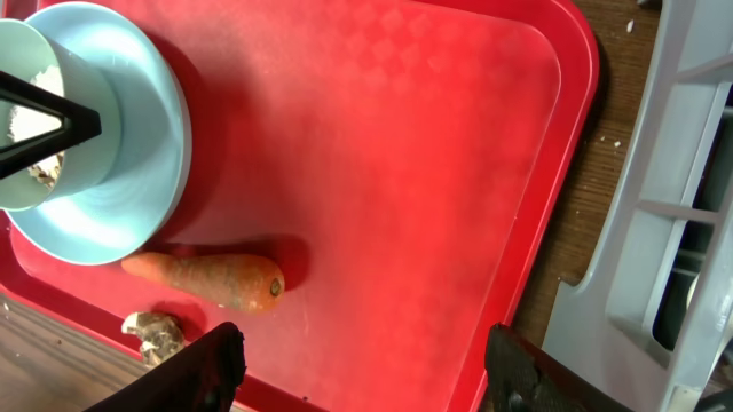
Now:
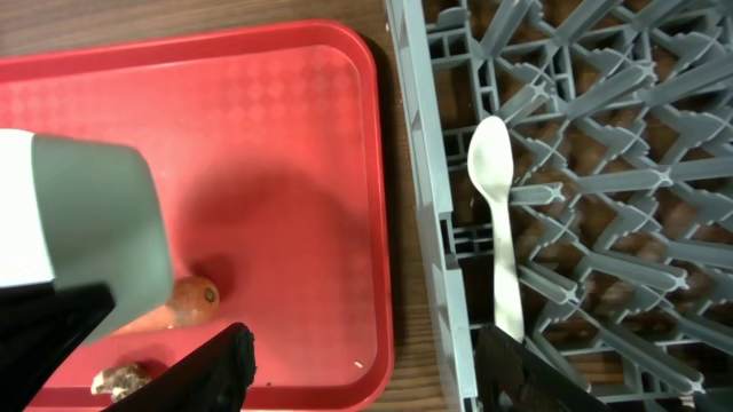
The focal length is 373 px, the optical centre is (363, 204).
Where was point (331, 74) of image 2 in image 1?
[521, 69]
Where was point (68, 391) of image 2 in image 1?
[98, 312]
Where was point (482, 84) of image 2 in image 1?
out of view
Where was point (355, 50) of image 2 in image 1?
[574, 49]
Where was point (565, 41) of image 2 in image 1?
out of view
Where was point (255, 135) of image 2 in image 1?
[391, 114]
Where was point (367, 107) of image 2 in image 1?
[556, 132]
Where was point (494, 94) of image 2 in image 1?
out of view
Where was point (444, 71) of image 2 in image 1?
hidden
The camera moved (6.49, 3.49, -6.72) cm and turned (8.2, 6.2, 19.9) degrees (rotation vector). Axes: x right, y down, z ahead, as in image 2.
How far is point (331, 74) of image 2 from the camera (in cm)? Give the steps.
In image 1: (521, 69)
Lens distortion: small
Without the rotation = (521, 69) rotated by (-8.2, -6.2, -19.9) degrees = (428, 94)
Parallax in x = 428 − 331 = 97 px
Pixels from centre = 428 − 363 = 65 px
Depth = (focal length × move right − pixels from centre × move ahead) ÷ parallax = (373 × 6.49 − 65 × (-6.72)) ÷ 97 = (2420.77 − (-436.8)) ÷ 97 = 2857.57 ÷ 97 = 29.5 cm
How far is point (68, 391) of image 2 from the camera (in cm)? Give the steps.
In image 1: (98, 312)
Lens distortion: small
Without the rotation = (98, 312) rotated by (-8.2, -6.2, -19.9) degrees = (82, 492)
Parallax in y = 492 − 391 = 101 px
Pixels from centre = 492 − 204 = 288 px
Depth = (focal length × move down − pixels from centre × move ahead) ÷ parallax = (373 × 3.49 − 288 × (-6.72)) ÷ 101 = (1301.77 − (-1935.36)) ÷ 101 = 3237.13 ÷ 101 = 32.1 cm
